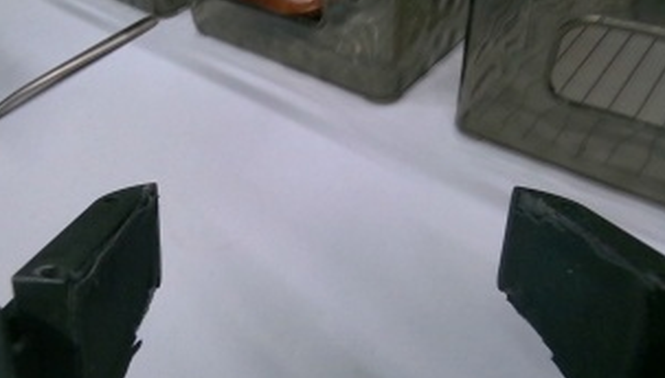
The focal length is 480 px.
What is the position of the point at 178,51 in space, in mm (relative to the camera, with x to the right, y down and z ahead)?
(-93, -83, 279)

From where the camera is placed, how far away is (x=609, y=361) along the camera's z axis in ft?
0.245

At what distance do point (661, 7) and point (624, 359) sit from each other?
0.371 ft

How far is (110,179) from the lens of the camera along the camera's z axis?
20.7 cm

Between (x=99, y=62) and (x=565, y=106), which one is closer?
(x=565, y=106)

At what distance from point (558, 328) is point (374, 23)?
14.9 cm

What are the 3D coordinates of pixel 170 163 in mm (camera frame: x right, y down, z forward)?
(-74, -11, 211)

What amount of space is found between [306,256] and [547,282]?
95 millimetres

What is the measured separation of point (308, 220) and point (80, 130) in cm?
13.8

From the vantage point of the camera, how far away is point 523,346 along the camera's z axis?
144mm

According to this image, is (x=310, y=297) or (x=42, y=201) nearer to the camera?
(x=310, y=297)

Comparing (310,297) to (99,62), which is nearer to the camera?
(310,297)

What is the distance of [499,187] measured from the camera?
7.33 inches

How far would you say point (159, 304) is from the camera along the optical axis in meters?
0.162

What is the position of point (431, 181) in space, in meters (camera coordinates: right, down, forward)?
(0.038, -0.003, 0.191)

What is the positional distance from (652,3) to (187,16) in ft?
0.848

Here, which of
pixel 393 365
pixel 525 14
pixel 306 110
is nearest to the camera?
pixel 393 365

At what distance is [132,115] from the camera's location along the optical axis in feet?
0.785

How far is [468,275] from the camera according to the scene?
0.161 m

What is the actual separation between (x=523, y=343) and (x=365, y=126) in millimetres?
110

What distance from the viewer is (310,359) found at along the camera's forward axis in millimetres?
146

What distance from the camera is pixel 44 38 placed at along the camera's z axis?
309 millimetres

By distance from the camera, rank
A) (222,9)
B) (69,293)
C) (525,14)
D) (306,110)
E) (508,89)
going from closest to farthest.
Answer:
1. (69,293)
2. (525,14)
3. (508,89)
4. (306,110)
5. (222,9)
